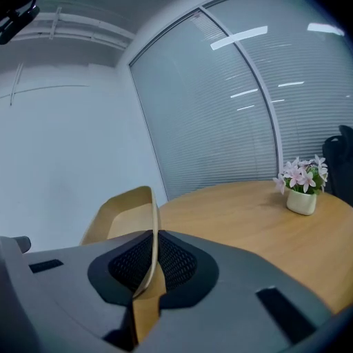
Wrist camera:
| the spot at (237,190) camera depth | 56.4 cm. |
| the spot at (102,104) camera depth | 80.7 cm. |
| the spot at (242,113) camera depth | 58.3 cm. |
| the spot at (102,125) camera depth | 81.9 cm. |
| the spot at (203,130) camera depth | 75.4 cm. |
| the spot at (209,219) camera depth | 40.1 cm. |
